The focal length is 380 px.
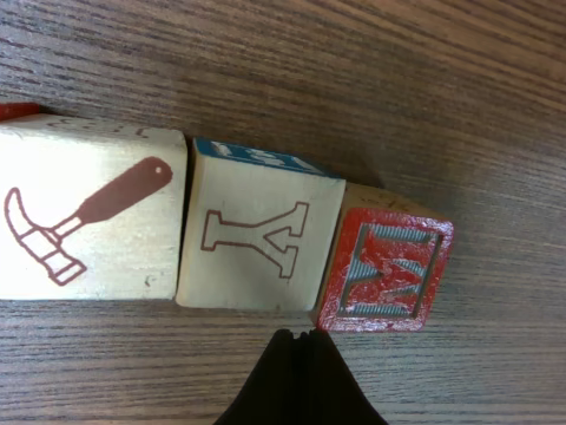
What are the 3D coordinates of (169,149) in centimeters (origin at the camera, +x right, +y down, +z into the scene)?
(-2.0, -1.1, 6.9)

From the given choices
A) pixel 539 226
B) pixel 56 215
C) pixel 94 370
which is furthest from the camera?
pixel 539 226

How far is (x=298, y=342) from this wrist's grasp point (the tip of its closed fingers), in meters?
0.009

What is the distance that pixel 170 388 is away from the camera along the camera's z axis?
117 millimetres

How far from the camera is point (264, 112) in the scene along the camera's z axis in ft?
0.33

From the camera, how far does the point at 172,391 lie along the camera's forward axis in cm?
11.7

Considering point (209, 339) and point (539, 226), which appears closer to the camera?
point (209, 339)

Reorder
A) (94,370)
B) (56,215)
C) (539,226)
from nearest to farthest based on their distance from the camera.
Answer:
(56,215) < (94,370) < (539,226)

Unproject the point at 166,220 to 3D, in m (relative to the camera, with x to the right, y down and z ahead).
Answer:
(-0.021, 0.001, 0.071)

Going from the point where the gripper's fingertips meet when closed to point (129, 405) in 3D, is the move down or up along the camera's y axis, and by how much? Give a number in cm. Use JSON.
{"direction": "down", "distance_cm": 2.3}

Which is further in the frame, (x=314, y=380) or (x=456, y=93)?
(x=456, y=93)

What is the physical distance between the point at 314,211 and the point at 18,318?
0.08m

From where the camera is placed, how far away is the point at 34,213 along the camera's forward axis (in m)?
0.07

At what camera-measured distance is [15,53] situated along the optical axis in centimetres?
8.3

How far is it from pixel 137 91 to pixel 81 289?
0.05 m

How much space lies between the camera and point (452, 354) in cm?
14.6

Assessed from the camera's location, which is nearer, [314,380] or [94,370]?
[314,380]

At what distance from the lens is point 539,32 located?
0.11 meters

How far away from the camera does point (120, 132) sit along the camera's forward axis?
7.5 cm

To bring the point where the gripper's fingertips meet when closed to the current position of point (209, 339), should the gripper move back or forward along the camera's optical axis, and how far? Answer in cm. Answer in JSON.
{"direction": "forward", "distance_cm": 2.0}

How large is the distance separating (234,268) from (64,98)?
5.4 centimetres

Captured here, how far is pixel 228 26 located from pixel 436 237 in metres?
0.07

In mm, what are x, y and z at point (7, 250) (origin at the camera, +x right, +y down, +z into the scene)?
(-46, 6, 66)

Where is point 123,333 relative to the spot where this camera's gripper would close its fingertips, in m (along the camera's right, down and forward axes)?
(-0.048, -0.001, 0.012)

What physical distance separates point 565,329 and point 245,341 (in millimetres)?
143

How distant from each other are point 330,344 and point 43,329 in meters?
0.07

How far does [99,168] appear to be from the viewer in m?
0.07
